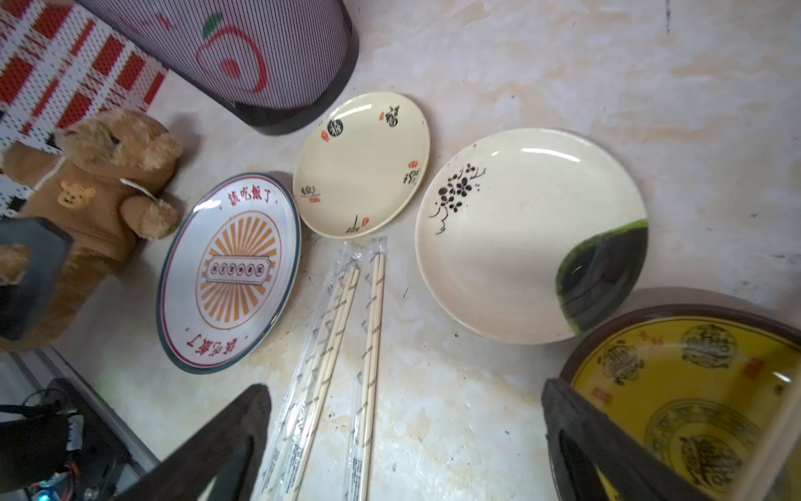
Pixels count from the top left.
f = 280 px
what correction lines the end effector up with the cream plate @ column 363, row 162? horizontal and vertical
0.045 m left, 0.029 m up
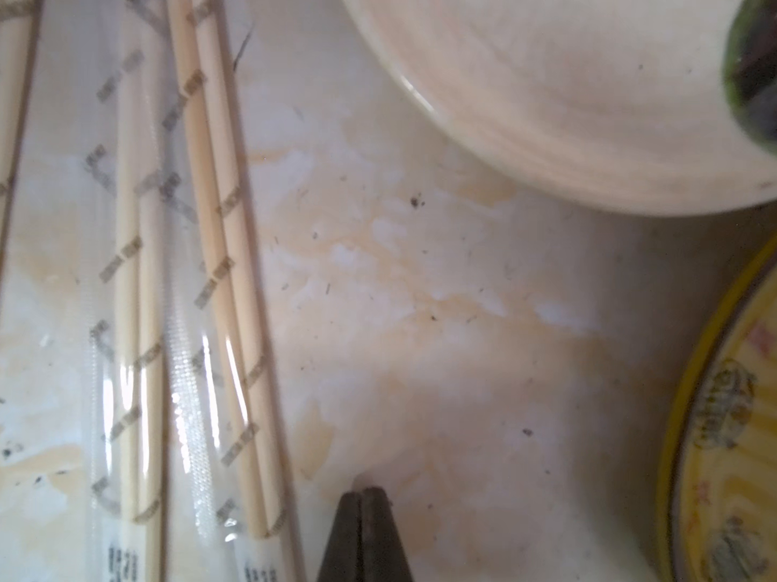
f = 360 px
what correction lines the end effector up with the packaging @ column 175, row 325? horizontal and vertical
0.048 m left, 0.045 m up
